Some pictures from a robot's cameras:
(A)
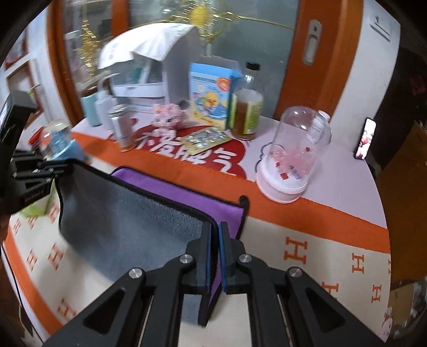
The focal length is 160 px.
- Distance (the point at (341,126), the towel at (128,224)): 64 centimetres
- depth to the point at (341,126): 41 centimetres
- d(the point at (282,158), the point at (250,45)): 42 centimetres
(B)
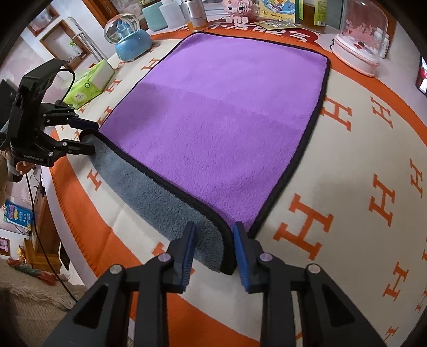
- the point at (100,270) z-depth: 15 centimetres
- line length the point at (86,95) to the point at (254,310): 51 centimetres
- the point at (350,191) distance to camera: 12 centimetres
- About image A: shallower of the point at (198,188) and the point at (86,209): The point at (86,209)
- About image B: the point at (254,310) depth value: 11 centimetres
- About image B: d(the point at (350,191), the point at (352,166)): 3 centimetres
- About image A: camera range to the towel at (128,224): 18 centimetres
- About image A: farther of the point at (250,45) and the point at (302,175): The point at (250,45)
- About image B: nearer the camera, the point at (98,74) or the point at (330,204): The point at (330,204)
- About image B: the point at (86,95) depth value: 27 centimetres
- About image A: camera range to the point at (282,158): 26 centimetres
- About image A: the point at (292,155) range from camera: 24 centimetres
